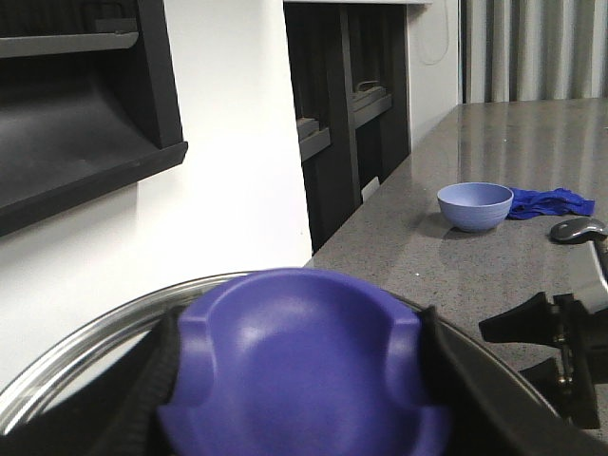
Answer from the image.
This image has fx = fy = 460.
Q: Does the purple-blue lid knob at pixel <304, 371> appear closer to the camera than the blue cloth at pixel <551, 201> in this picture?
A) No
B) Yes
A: B)
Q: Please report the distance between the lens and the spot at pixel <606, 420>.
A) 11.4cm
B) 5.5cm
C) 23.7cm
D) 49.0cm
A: D)
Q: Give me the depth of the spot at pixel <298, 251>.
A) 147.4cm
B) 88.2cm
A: B)
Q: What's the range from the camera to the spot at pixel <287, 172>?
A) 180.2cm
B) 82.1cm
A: B)
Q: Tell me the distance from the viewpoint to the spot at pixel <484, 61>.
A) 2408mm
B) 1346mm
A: A)
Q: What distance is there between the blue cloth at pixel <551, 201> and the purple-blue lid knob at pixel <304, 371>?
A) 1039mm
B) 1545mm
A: A)
